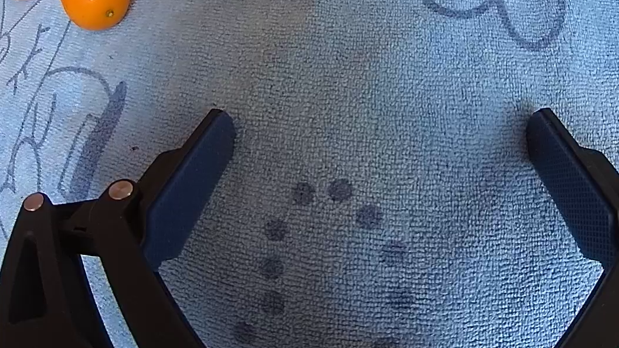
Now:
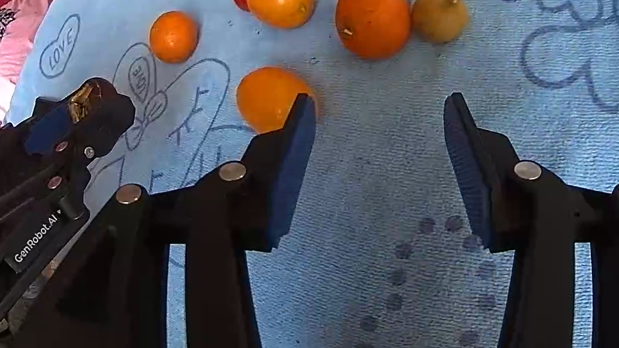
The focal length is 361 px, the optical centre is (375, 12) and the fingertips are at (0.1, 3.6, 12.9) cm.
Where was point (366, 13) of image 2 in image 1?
out of view
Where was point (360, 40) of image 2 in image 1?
out of view
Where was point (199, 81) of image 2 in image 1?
[42, 18]
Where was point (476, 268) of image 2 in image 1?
[378, 251]
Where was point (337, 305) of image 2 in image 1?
[197, 306]
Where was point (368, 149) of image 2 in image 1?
[223, 92]
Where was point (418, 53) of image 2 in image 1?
out of view
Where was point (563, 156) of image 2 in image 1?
[479, 101]
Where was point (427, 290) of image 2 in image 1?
[314, 284]
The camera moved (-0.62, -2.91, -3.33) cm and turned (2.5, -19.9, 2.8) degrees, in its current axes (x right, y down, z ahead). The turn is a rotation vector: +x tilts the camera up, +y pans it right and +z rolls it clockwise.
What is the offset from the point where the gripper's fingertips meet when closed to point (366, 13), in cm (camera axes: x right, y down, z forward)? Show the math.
In image 1: out of view, so can't triangulate
Estimated depth ~ 16.8 cm
Right of the camera = (x - centre x) * depth / focal length = (366 - 375) * 16.8 / 361 = -0.4 cm
Down from the camera = (y - centre y) * depth / focal length = (13 - 12) * 16.8 / 361 = 0.0 cm
From the fingertips = (right, down, depth) - fingertips = (-0.4, 0.0, 16.8) - (0.1, 3.6, 12.9) = (-0.5, -3.6, 3.9) cm
Would the fingertips close on that exact spot? no
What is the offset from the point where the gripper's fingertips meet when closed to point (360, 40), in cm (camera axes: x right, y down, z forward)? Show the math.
In image 1: out of view, so can't triangulate
Estimated depth ~ 17.1 cm
Right of the camera = (x - centre x) * depth / focal length = (360 - 375) * 17.1 / 361 = -0.7 cm
Down from the camera = (y - centre y) * depth / focal length = (40 - 12) * 17.1 / 361 = 1.3 cm
From the fingertips = (right, down, depth) - fingertips = (-0.7, 1.3, 17.1) - (0.1, 3.6, 12.9) = (-0.8, -2.3, 4.2) cm
Would the fingertips close on that exact spot? no
